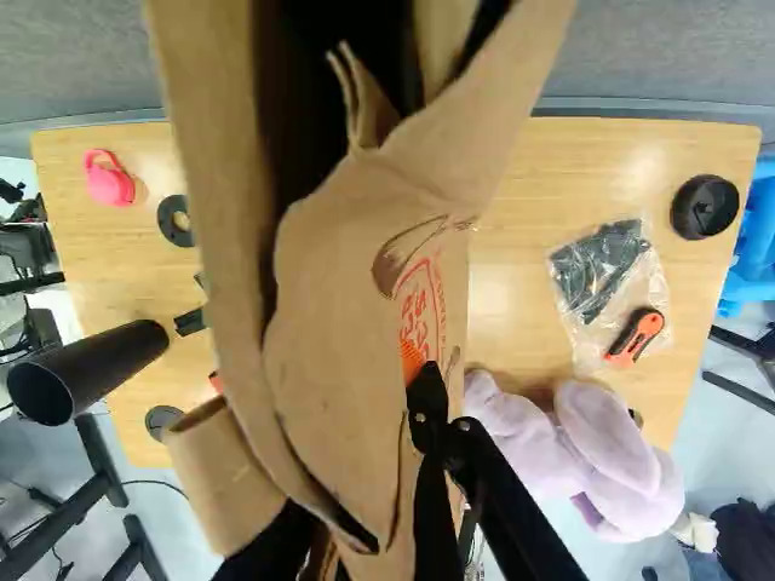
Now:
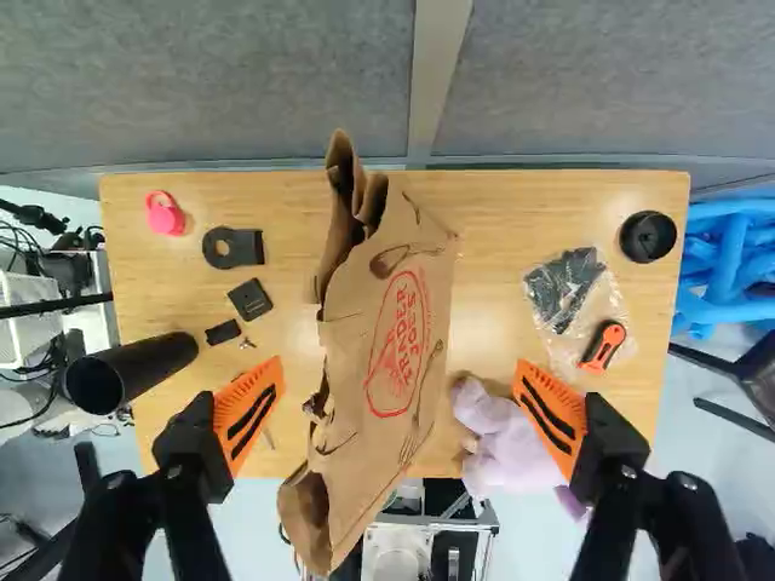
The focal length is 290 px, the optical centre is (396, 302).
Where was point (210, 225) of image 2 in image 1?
[164, 193]
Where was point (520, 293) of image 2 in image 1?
[544, 275]
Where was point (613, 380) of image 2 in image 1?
[641, 373]
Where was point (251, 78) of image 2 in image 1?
out of view
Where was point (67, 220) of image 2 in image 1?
[22, 186]
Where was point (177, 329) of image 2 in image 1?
[142, 317]
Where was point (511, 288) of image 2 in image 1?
[534, 269]
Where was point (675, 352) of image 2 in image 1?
hidden
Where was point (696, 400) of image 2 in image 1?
[705, 373]
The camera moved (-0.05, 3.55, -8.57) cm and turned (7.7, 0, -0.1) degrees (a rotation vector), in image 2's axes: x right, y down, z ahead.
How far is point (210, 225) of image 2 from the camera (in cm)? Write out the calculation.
Same point in image 1: (164, 193)
Lens distortion: small
Corrected for the turn = (164, 193) rotated by (-7.7, 0, 0.1) degrees = (173, 235)
Disparity in x = 173 - 210 = -37 px
Pixels from centre = 173 - 396 = -223 px
Depth = (focal length × move right - pixels from centre × move ahead) / disparity = (290 × (-0.05) - (-223) × (-8.57)) / (-37) = (-14.5 - 1911.11) / (-37) = -1925.61 / (-37) = 52.0 cm
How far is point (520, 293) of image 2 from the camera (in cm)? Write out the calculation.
Same point in image 1: (544, 275)
Lens distortion: small
Corrected for the turn = (544, 275) rotated by (-7.7, 0, 0.1) degrees = (544, 314)
Disparity in x = 544 - 520 = 24 px
Pixels from centre = 544 - 396 = 148 px
Depth = (focal length × move right - pixels from centre × move ahead) / disparity = (290 × (-0.05) - 148 × (-8.57)) / 24 = (-14.5 - (-1268.36)) / 24 = 1253.86 / 24 = 52.2 cm
